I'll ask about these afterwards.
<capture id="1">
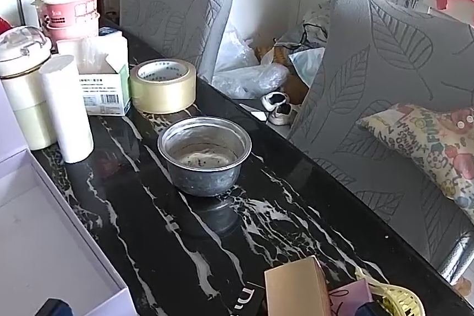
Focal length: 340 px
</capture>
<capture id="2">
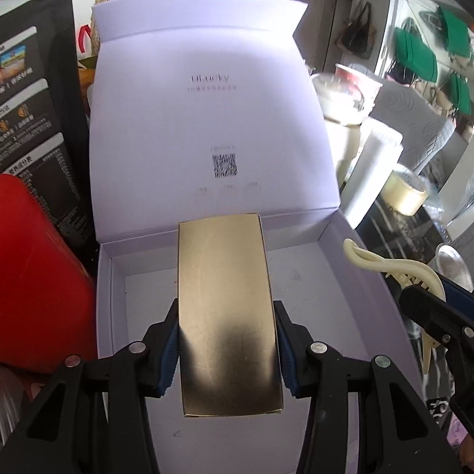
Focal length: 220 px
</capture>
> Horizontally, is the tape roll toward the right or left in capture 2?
right
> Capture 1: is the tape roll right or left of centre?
left
